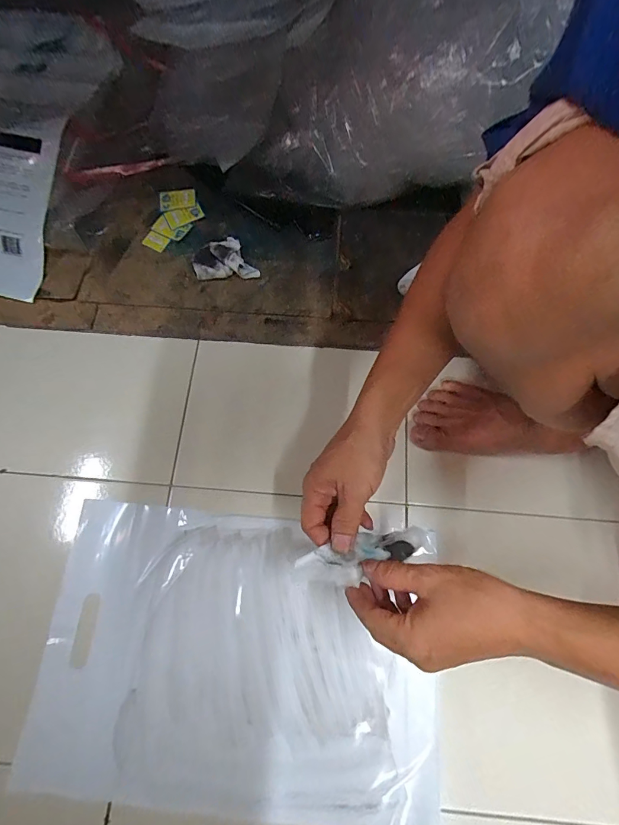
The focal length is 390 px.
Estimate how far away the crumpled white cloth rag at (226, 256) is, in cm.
59.2
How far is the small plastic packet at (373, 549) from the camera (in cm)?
36.4
